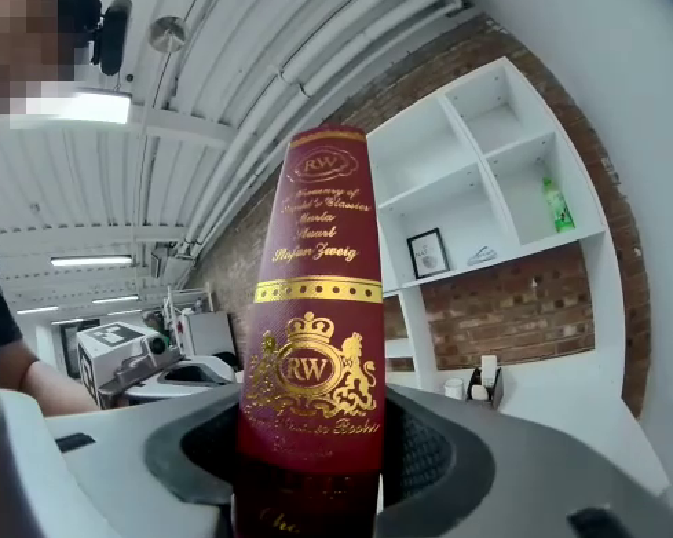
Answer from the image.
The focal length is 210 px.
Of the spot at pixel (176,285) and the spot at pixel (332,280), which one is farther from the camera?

spot at pixel (176,285)

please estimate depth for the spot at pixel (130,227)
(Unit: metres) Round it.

2.1

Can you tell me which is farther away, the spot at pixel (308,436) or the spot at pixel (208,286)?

spot at pixel (208,286)

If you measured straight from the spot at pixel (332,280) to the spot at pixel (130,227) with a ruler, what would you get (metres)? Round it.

3.5

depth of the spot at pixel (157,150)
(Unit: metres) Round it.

1.4

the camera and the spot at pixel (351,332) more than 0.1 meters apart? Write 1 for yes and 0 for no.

0

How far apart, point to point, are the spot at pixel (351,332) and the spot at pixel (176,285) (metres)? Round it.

5.3

